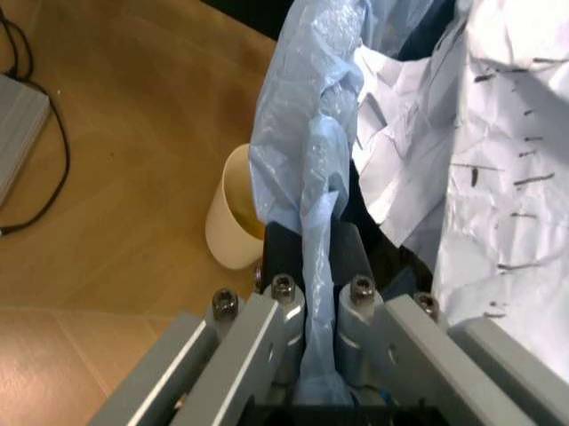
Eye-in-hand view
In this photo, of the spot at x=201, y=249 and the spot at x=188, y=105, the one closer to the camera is the spot at x=201, y=249.
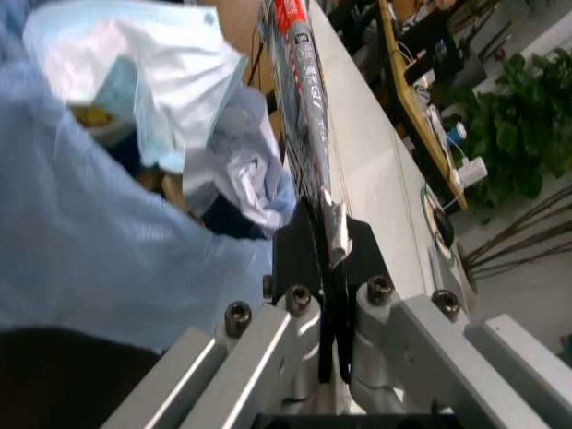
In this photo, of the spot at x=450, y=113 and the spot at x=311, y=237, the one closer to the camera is the spot at x=311, y=237.
